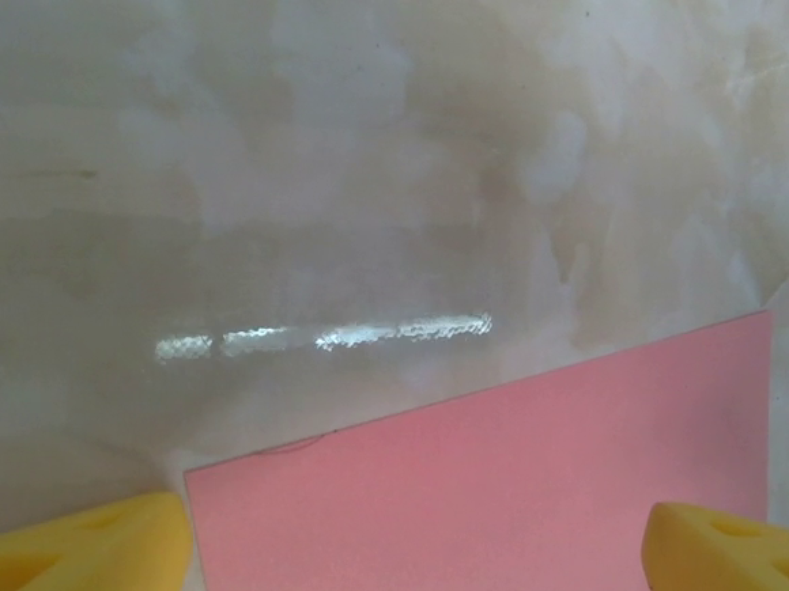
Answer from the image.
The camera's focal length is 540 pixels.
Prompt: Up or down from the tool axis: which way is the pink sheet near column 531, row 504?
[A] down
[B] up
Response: [A] down

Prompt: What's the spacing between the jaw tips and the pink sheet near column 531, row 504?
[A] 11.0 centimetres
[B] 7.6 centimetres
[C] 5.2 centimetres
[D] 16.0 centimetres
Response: [C] 5.2 centimetres

